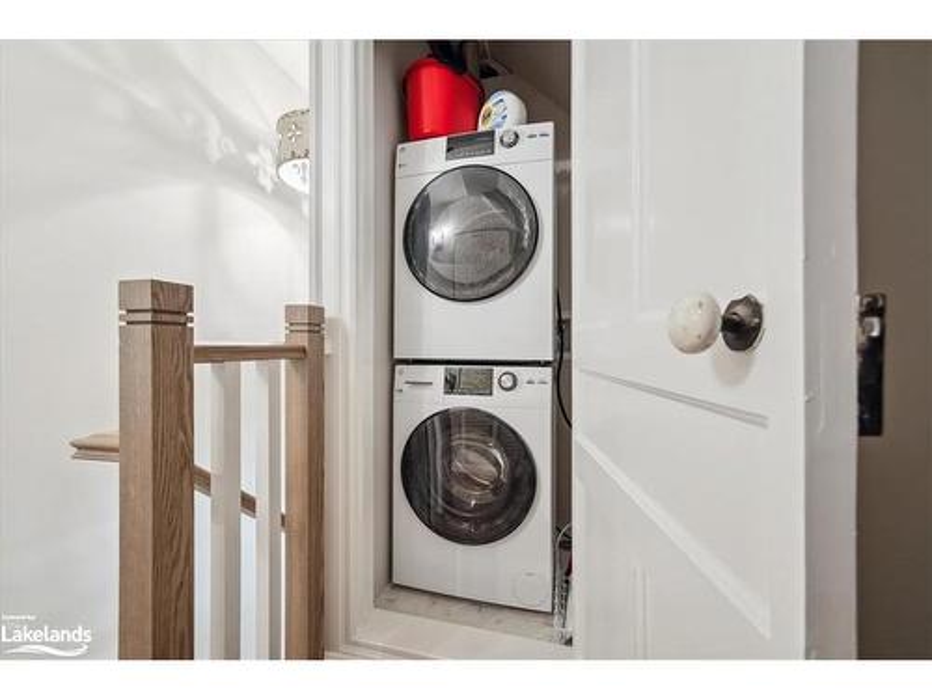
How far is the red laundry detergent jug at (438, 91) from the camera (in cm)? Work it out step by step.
Edge pixels: (443, 41), (443, 136)
Physical size ≈ 32.7 cm
Apparent size = 136 - 41 = 95 px
Focal length ≈ 490 px
Distance = focal length * physical size / apparent size = 490 * 32.7 / 95 = 168.7 cm
